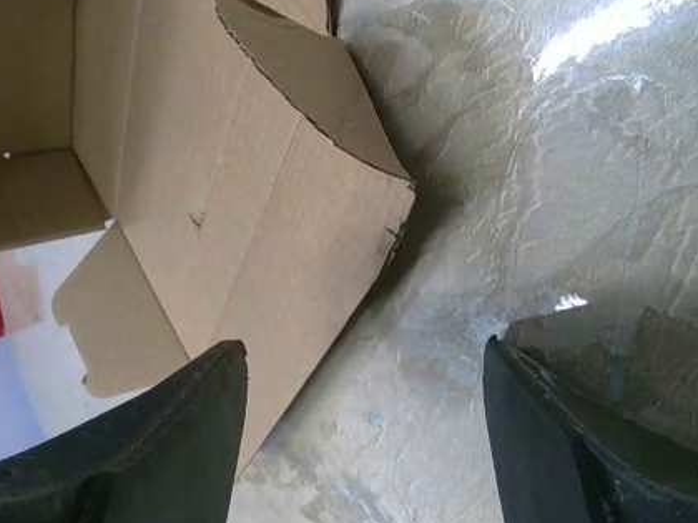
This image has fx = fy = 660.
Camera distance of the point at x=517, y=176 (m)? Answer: About 0.130 metres.
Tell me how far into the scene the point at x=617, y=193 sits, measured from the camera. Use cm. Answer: Somewhere near 11.4 centimetres.
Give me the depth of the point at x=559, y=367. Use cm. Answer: Roughly 13.7 centimetres from the viewpoint.
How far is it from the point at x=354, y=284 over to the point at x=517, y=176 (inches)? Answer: ~2.4 inches
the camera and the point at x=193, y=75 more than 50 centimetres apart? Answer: No
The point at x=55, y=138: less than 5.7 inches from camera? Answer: No
